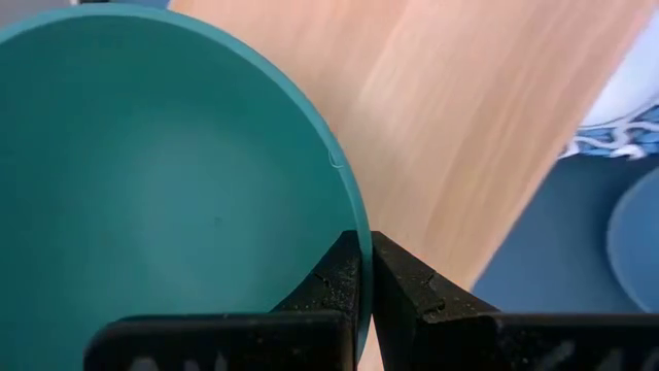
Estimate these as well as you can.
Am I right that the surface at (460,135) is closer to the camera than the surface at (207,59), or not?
No
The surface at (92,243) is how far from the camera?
13.9 cm
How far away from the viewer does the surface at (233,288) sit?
14.3 cm
